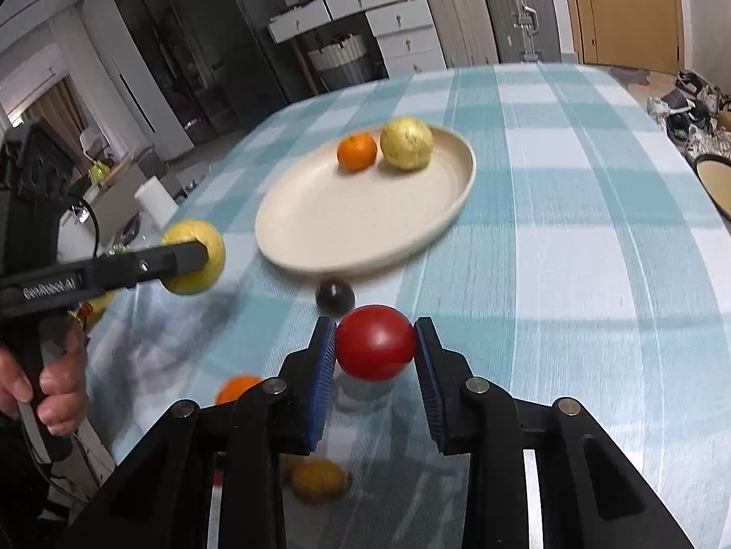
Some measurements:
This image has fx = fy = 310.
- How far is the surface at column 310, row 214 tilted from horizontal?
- ~2 degrees
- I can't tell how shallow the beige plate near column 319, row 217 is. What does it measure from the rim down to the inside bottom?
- ~2.4 centimetres
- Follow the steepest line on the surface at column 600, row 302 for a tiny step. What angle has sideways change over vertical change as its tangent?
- ~90 degrees
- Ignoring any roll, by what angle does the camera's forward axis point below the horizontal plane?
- ~46 degrees
